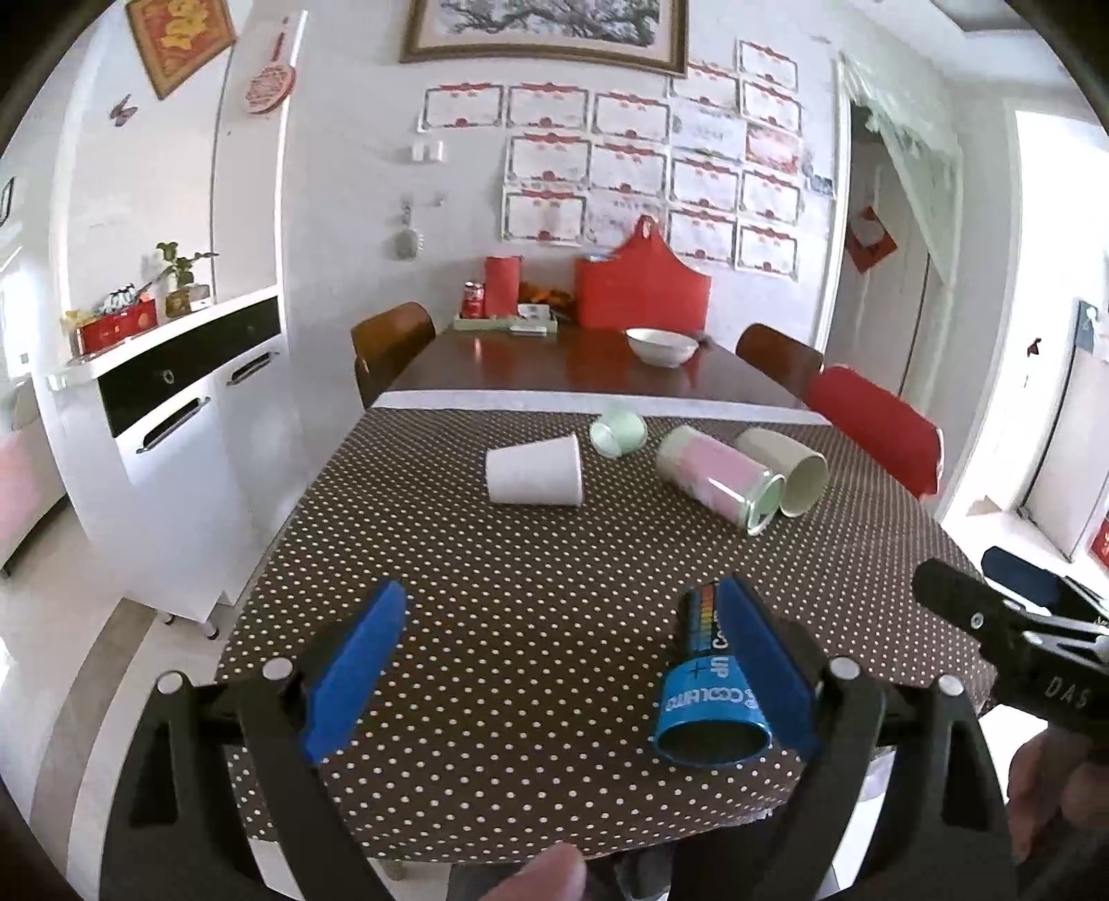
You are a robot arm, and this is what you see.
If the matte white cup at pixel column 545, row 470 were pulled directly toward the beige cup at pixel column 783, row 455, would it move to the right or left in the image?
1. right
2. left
1
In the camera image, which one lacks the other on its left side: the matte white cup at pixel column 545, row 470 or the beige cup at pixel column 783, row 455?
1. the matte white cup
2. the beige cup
1
